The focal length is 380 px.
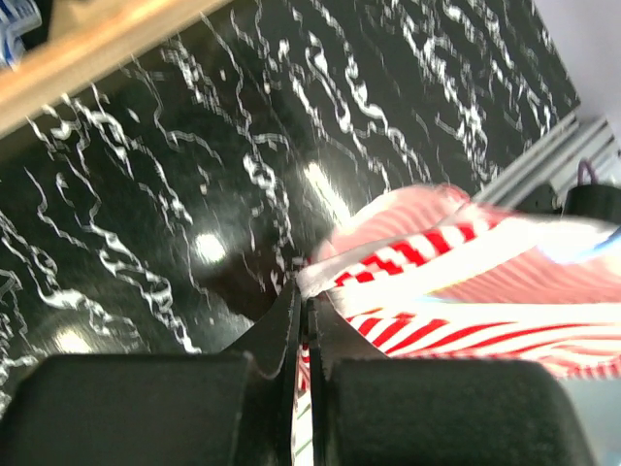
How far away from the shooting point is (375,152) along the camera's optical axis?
1.541ft

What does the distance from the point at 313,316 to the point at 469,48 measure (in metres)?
0.586

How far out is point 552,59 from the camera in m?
0.625

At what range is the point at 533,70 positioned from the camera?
60.2cm

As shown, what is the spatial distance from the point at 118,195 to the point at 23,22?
0.147 m

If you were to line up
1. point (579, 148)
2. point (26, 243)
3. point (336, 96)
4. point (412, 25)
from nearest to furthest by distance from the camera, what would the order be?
point (26, 243) < point (336, 96) < point (412, 25) < point (579, 148)

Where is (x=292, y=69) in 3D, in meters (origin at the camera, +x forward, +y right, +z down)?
(0.435, -0.023, -0.193)

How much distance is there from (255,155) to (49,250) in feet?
0.696

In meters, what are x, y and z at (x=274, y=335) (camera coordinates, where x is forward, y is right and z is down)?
(0.088, -0.009, 0.023)

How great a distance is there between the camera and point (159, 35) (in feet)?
1.231

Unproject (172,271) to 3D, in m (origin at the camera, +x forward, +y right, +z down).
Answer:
(0.367, -0.136, 0.034)

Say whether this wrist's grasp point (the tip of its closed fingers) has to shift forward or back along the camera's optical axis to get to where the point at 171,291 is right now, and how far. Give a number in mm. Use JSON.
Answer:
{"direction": "forward", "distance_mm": 215}

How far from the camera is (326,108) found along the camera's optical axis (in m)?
0.448

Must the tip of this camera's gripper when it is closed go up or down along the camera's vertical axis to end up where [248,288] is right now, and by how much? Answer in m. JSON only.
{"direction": "down", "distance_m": 0.035}

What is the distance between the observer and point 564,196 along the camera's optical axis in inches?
23.72

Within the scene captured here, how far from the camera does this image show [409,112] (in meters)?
0.497

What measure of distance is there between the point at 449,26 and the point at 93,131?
0.488 meters

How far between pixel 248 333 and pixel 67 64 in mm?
330

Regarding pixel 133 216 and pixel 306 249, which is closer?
pixel 133 216

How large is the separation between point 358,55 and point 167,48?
0.227m

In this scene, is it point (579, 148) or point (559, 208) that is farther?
point (579, 148)

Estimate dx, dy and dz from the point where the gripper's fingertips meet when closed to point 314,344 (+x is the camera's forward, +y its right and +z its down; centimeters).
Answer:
(-6.5, 0.3, 0.5)

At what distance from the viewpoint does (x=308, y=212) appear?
0.428m

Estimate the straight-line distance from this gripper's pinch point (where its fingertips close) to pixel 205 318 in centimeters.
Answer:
25.6

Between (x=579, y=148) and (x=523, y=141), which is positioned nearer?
(x=523, y=141)

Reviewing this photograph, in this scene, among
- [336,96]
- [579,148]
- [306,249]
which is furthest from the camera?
[579,148]

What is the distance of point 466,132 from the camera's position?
53.3 cm
